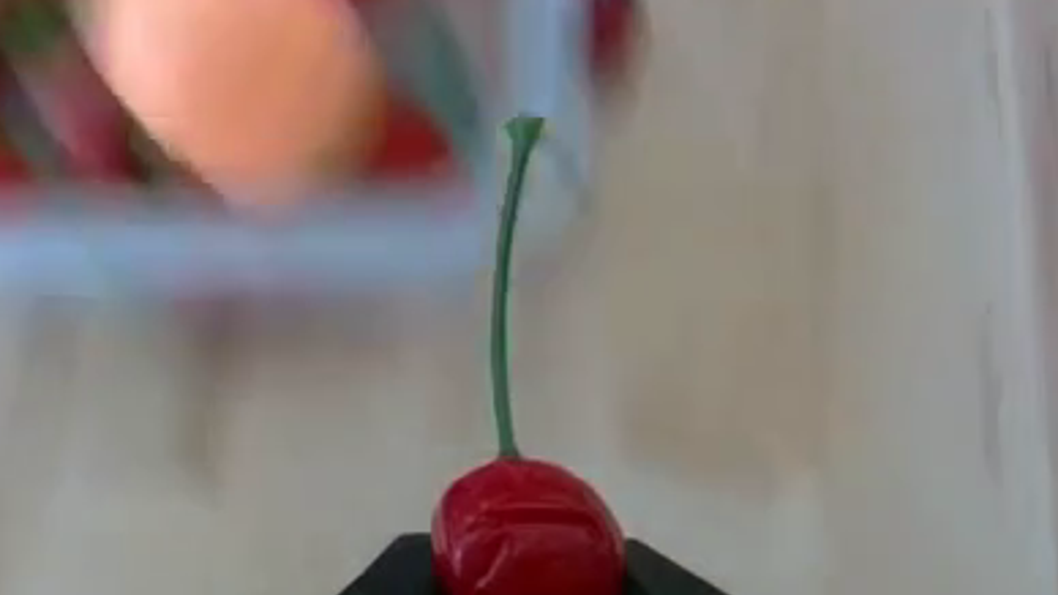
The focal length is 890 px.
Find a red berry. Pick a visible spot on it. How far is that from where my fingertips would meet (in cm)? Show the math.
Where the fingertips would meet: at (520, 575), depth ≈ 11.0 cm
Red berry: at (524, 530), depth ≈ 9.2 cm
Ahead = object depth − fingertip depth = 9.2 − 11.0 = -1.8 cm
Right of the fingertips ≈ -0.1 cm
Down from the fingertips ≈ -0.8 cm
Distance = √(ahead² + right² + down²) = √((-1.8)² + (-0.1)² + (-0.8)²) = 2.0 cm
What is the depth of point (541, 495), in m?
0.095
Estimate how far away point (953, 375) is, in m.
0.189
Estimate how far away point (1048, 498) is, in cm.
18.0
